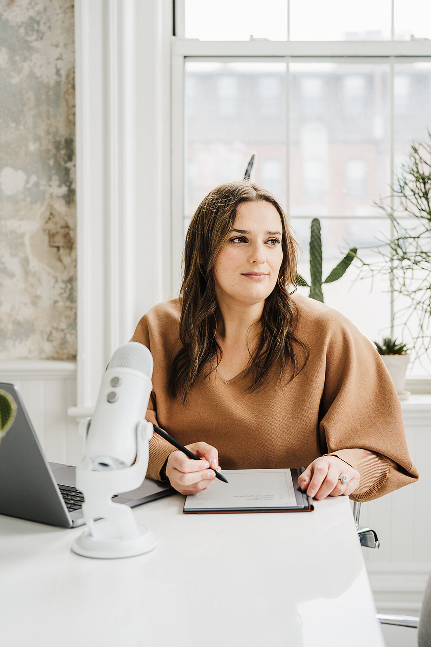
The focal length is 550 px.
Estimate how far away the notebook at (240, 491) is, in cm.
102.0
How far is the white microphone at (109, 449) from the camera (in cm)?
77.4
